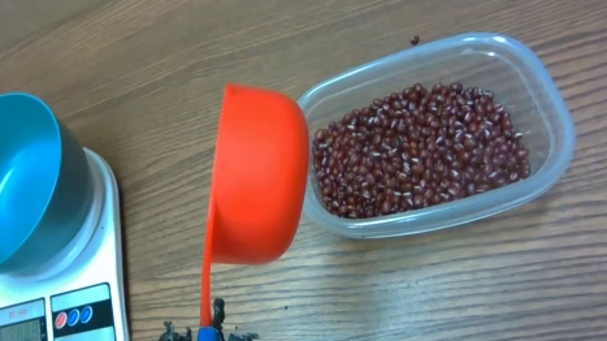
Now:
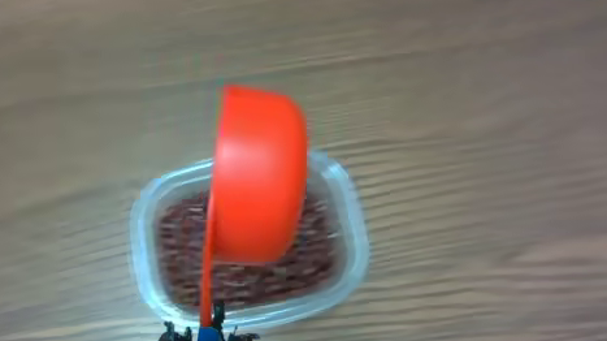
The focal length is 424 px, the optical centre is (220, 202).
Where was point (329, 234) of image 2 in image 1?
[516, 133]
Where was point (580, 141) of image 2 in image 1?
out of view
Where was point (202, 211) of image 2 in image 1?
[357, 127]
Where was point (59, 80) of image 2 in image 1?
[208, 47]
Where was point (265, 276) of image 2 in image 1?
[440, 181]
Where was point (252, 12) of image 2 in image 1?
out of view
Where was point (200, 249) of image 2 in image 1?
[358, 163]
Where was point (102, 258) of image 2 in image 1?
hidden
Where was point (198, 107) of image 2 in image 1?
[344, 43]
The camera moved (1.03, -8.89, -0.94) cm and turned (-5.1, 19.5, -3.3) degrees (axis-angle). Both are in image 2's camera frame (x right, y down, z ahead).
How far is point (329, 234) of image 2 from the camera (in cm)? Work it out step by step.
Same point in image 1: (516, 133)
Lens distortion: small
With the camera's turn undone = (516, 133) rotated by (5.1, -19.5, 3.3) degrees = (343, 118)
Parallax in y = 118 - 234 = -116 px
Pixels from centre = 118 - 202 = -84 px
Depth = (focal length * move down - pixels from centre * move ahead) / parallax = (424 * (-8.89) - (-84) * (-0.94)) / (-116) = (-3769.36 - 78.96) / (-116) = -3848.32 / (-116) = 33.2 cm
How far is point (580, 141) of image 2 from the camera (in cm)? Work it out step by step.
Same point in image 1: out of view, so can't triangulate
Estimated depth ~ 37.8 cm
